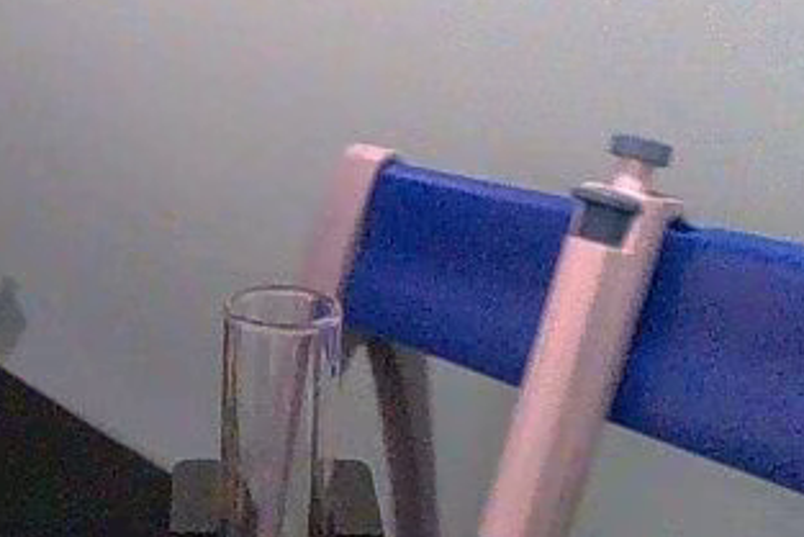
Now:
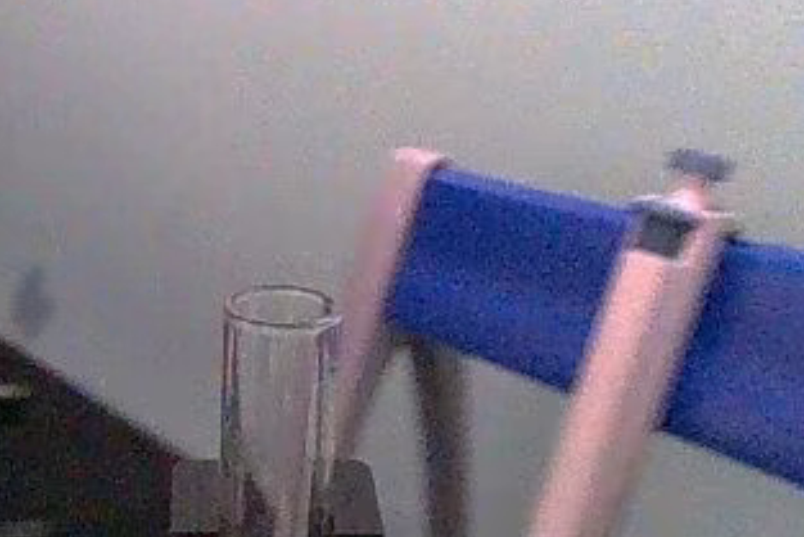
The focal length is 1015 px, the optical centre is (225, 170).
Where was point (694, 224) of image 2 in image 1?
[635, 210]
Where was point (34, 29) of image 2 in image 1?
[1, 41]
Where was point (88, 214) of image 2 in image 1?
[59, 225]
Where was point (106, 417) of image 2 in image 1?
[81, 430]
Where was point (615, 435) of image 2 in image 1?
[564, 427]
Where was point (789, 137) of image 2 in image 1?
[742, 123]
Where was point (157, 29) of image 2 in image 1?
[121, 37]
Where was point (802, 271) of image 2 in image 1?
[747, 254]
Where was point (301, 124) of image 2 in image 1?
[264, 127]
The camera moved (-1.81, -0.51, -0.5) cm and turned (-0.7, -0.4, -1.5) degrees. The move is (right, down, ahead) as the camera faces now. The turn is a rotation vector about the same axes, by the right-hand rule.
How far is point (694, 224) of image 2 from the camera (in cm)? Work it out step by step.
In image 1: (635, 210)
Lens distortion: small
With the camera's turn undone = (635, 210) rotated by (0.7, 0.4, 1.5) degrees = (642, 209)
Shift in x = 642 - 694 = -52 px
Pixels from centre = 642 - 225 = 417 px
Depth = (focal length * move right - pixels from centre * move ahead) / shift = (1015 * (-1.81) - 417 * (-0.5)) / (-52) = (-1837.15 - (-208.5)) / (-52) = -1628.65 / (-52) = 31.3 cm
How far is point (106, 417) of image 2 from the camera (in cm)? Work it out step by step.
In image 1: (81, 430)
Lens distortion: small
With the camera's turn undone = (81, 430) rotated by (0.7, 0.4, 1.5) degrees = (82, 413)
Shift in x = 82 - 106 = -24 px
Pixels from centre = 82 - 225 = -143 px
Depth = (focal length * move right - pixels from centre * move ahead) / shift = (1015 * (-1.81) - (-143) * (-0.5)) / (-24) = (-1837.15 - 71.5) / (-24) = -1908.65 / (-24) = 79.5 cm
